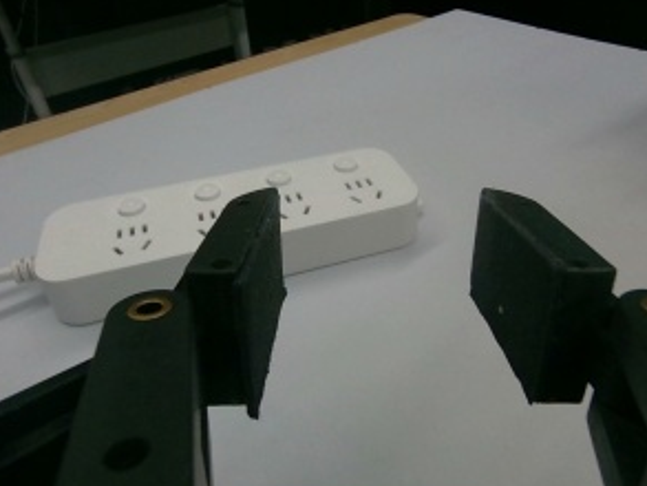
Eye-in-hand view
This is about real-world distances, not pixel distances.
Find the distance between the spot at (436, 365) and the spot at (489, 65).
406 mm
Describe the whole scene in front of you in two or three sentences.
A white power strip with four sockets and a round button by each one lies on a pale, flat surface, with its cord leaving to the left. The two dark jaws of my gripper are open in the foreground. Behind the surface is a light brown edge and a dark background.
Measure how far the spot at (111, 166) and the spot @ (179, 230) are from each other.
155 mm
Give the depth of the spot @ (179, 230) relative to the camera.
257 mm
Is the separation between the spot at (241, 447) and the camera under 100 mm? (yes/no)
No
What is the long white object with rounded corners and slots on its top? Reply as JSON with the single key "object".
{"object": "power strip"}
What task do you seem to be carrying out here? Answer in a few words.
Reaching toward a power strip
